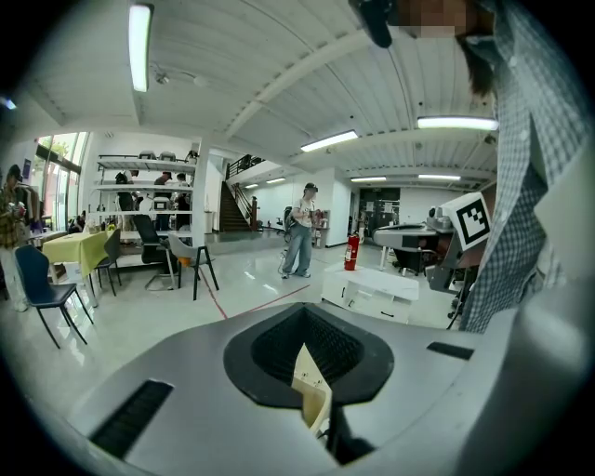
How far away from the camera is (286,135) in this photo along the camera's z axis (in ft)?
9.349

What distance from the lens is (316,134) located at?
271.8cm

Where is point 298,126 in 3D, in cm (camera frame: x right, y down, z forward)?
(-2.4, -225.0, 243.9)

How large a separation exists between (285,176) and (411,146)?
14.676ft

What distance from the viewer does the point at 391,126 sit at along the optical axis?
1.982 meters

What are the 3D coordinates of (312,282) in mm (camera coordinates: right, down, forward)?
(210, 747, 2241)

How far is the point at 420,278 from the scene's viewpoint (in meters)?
2.426

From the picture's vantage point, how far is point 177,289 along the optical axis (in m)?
1.473

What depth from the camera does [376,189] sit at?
551.2cm

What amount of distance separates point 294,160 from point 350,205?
318.6 centimetres

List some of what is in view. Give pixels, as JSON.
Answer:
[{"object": "bin", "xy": [312, 390]}]

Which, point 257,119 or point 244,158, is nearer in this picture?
point 257,119

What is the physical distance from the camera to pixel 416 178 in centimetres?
395.0

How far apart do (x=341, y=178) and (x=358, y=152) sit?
1576 mm

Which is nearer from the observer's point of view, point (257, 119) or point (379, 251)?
point (257, 119)

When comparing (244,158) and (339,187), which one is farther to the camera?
(244,158)

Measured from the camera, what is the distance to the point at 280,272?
2.522 meters

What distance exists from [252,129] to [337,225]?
4.045 m
